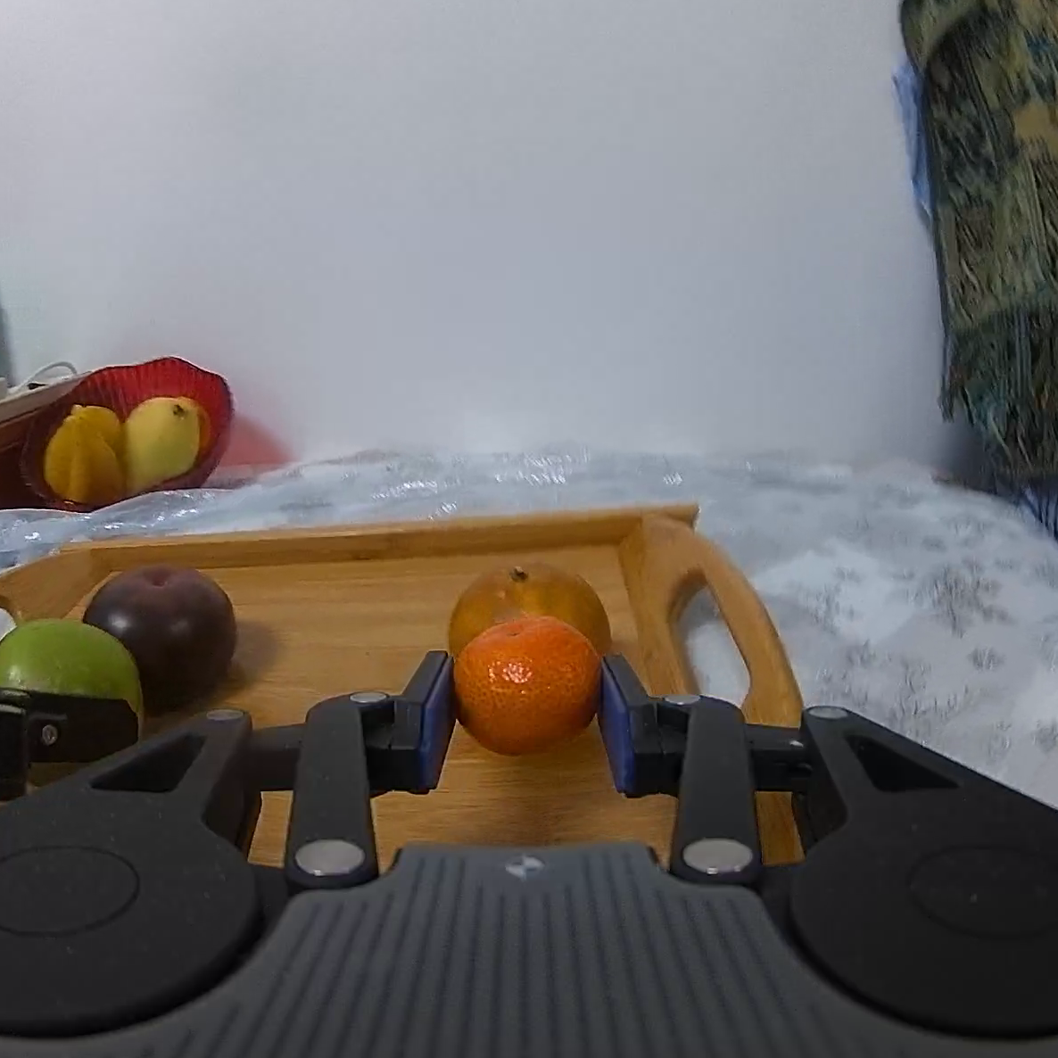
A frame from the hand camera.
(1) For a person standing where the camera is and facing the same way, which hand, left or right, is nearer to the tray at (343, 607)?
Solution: Left
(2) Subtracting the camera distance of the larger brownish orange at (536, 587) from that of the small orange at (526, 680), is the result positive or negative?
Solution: Negative
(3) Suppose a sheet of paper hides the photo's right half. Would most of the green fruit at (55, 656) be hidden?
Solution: No
